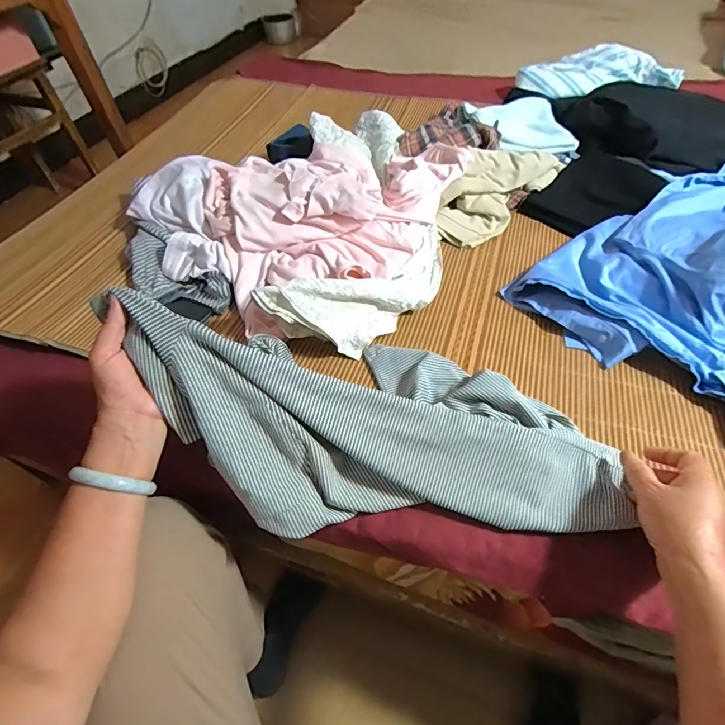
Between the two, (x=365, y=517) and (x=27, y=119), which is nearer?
(x=365, y=517)

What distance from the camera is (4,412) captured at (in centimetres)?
62.4

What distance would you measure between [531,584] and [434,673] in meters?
0.45

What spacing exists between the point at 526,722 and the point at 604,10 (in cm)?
206.1

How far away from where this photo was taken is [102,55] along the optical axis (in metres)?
1.72

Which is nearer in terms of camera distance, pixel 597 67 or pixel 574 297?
pixel 574 297

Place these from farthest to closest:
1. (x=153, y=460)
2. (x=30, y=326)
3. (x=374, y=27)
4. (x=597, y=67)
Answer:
(x=374, y=27), (x=597, y=67), (x=30, y=326), (x=153, y=460)

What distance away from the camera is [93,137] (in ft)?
6.01

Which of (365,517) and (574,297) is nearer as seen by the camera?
(365,517)

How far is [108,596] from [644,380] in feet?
2.05

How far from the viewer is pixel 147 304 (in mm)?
405

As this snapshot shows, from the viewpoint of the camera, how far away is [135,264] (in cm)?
67.8

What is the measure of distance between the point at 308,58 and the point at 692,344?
136.0cm

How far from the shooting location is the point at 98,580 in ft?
1.18

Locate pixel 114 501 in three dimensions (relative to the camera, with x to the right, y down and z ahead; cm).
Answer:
(-22.7, 12.7, 38.1)

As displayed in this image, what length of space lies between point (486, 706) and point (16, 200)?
2282mm

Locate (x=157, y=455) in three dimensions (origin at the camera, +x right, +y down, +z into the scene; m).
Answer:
(-0.203, 0.092, 0.413)

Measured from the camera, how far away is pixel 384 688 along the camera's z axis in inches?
28.01

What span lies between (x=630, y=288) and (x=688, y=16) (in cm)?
141.8

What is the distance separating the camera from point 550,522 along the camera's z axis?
40.7cm

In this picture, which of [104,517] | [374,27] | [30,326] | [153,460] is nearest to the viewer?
[104,517]

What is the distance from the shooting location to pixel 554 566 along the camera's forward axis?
40.3 cm

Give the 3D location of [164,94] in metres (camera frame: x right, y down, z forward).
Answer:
(-0.996, -1.352, 2.101)
